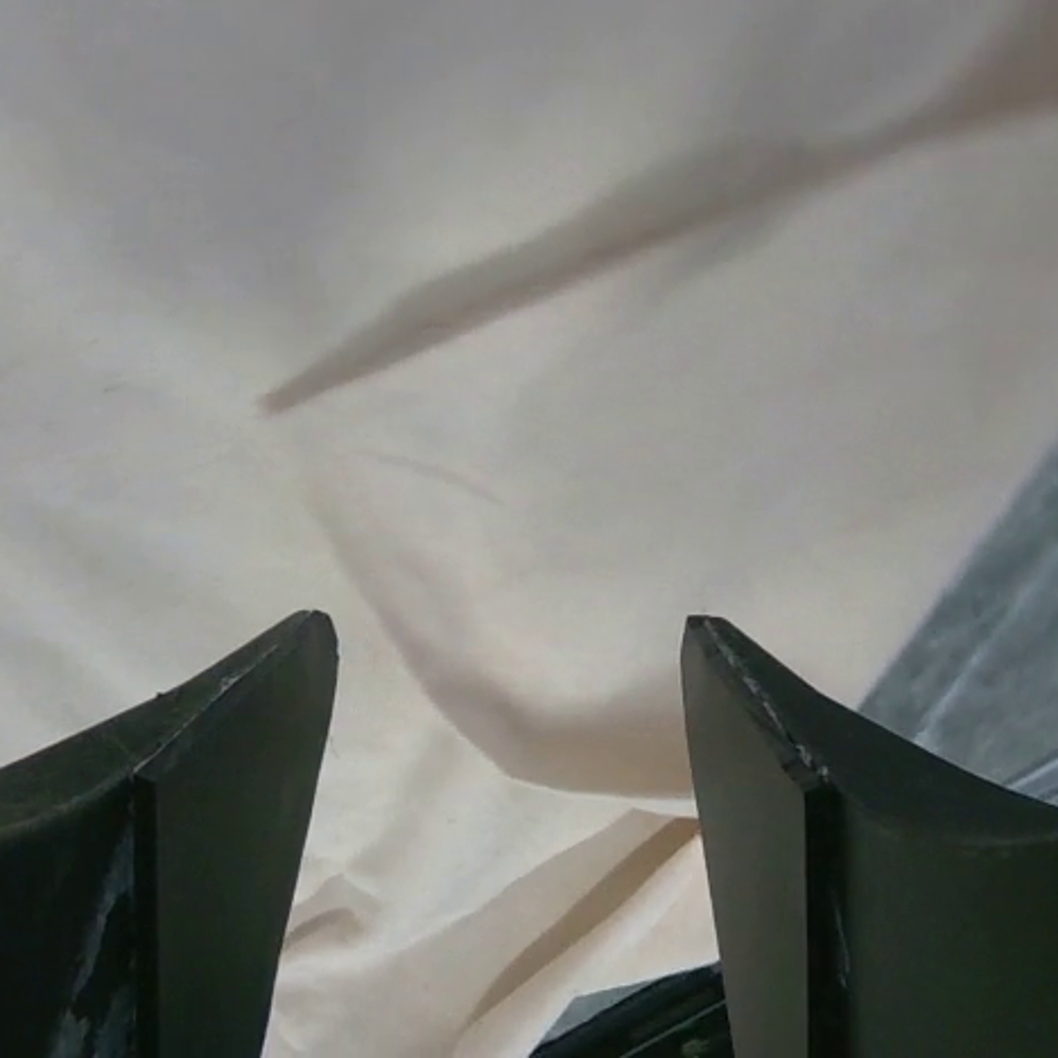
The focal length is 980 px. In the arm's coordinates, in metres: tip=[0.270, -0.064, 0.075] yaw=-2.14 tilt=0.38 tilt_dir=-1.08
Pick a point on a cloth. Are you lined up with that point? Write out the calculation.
Cloth: pixel (518, 313)
Going straight down, the gripper lands at: (460, 437)
Error right in the image ≈ 0.013 m
Error up in the image ≈ 0.026 m
Image right, in the arm's axes = (cos(yaw), sin(yaw)) = (cos(-2.14), sin(-2.14)) = (-0.539, -0.842)
Image up, in the arm's axes = (-sin(yaw), cos(yaw)) = (0.842, -0.539)
Move = error right * image right + error up * image up = 0.013 * (-0.539, -0.842) + 0.026 * (0.842, -0.539) = (0.015, -0.025) m
Target = tip + move = (0.270, -0.064) + (0.015, -0.025) = (0.285, -0.089) m
Distance to move = sqrt(0.015^2 + (-0.025)^2) = 0.029 m
Lined up (within 0.02 m)? 0.029 >= 0.02, so no
